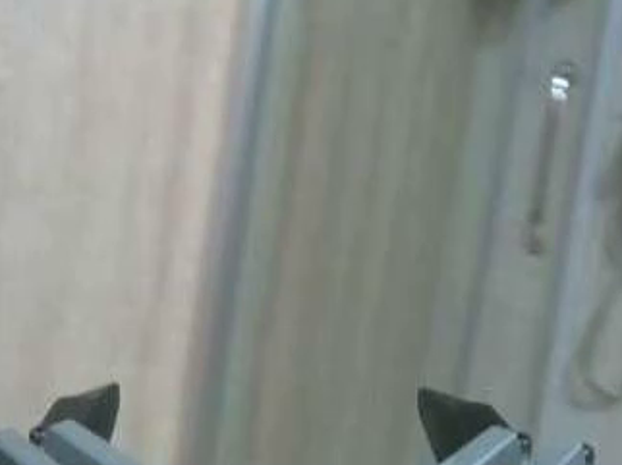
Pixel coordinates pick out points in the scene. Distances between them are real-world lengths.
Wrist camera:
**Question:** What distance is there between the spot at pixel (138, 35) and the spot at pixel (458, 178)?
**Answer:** ~0.908 meters

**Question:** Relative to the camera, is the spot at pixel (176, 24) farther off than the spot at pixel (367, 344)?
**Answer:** no

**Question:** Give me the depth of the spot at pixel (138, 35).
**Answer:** ~0.732 meters

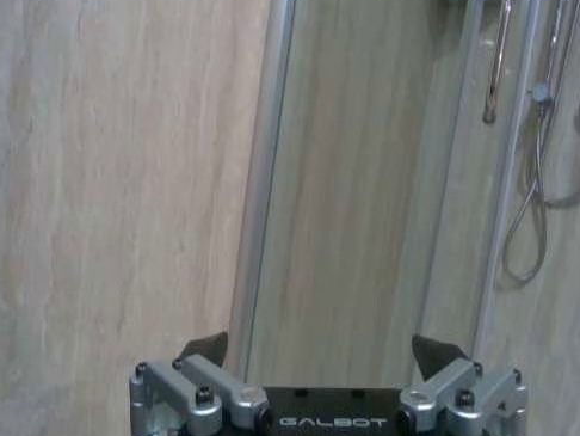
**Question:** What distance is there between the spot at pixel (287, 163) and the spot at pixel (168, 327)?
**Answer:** ~0.318 meters

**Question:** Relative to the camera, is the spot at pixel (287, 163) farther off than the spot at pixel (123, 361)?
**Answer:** yes

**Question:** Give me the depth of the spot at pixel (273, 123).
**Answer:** ~0.770 meters

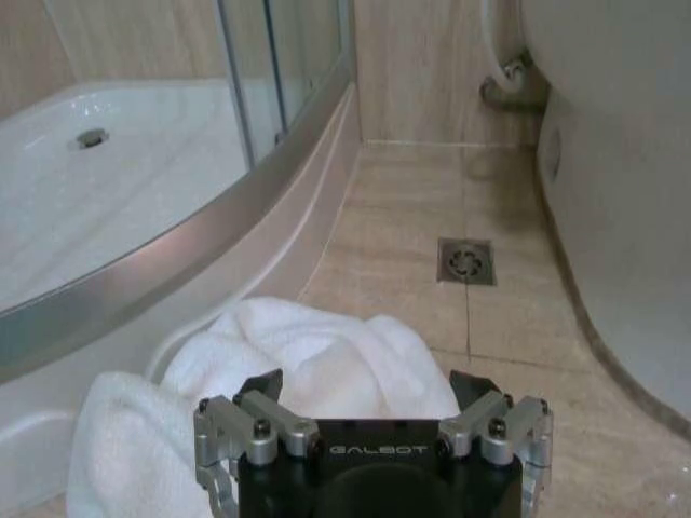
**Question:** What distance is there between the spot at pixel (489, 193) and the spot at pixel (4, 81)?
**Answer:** ~1.149 meters

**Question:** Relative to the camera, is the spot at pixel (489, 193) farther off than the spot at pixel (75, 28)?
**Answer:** no

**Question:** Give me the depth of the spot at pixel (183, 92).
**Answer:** ~0.884 meters

